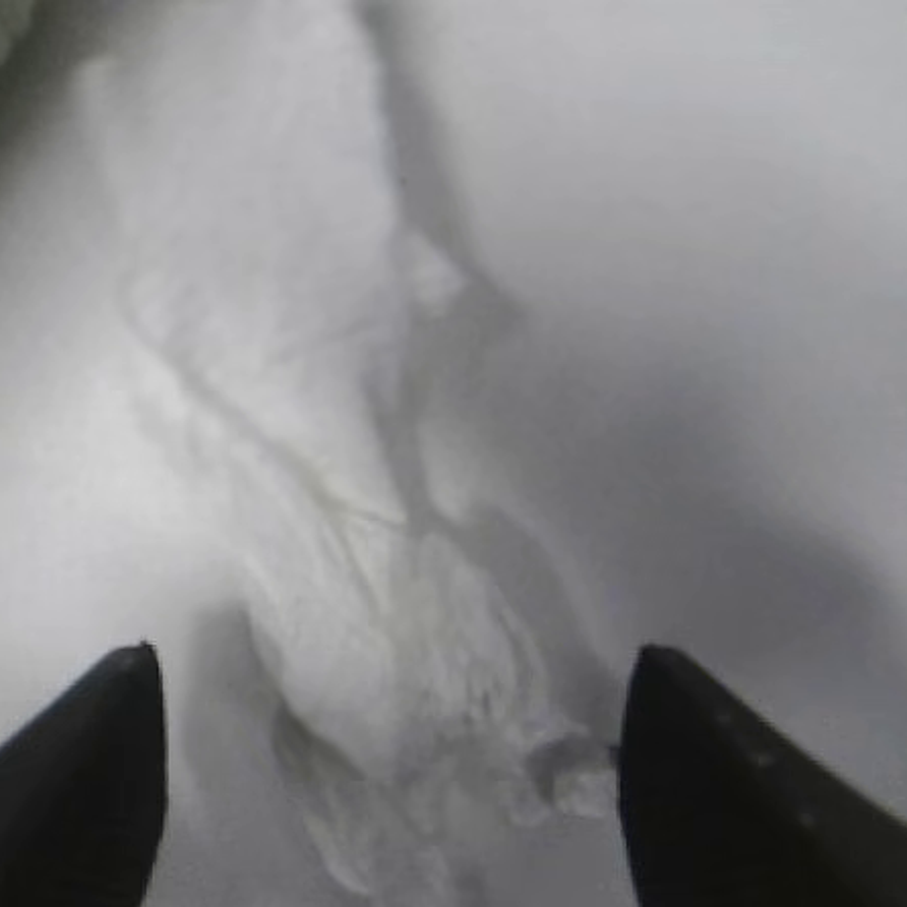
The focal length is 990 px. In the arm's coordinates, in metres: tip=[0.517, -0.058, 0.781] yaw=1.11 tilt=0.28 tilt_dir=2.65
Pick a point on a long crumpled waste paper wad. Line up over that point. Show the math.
Long crumpled waste paper wad: pixel (371, 588)
Going straight down, the gripper lands at: (390, 697)
Offset right in the picture ≈ -0.003 m
Offset up in the picture ≈ 0.014 m
Picture right, in the arm's axes = (cos(yaw), sin(yaw)) = (cos(1.11), sin(1.11)) = (0.445, 0.896)
Picture up, in the arm's axes = (-sin(yaw), cos(yaw)) = (-0.896, 0.445)
Move = offset right · picture right + offset up · picture up = -0.003 · (0.445, 0.896) + 0.014 · (-0.896, 0.445) = (-0.014, 0.004) m
Target = tip + move = (0.517, -0.058) + (-0.014, 0.004) = (0.503, -0.054) m
Length of the move = √((-0.014)² + 0.004²) = 0.015 m
Lined up before moving (within 0.02 m)? 0.015 < 0.02, so yes
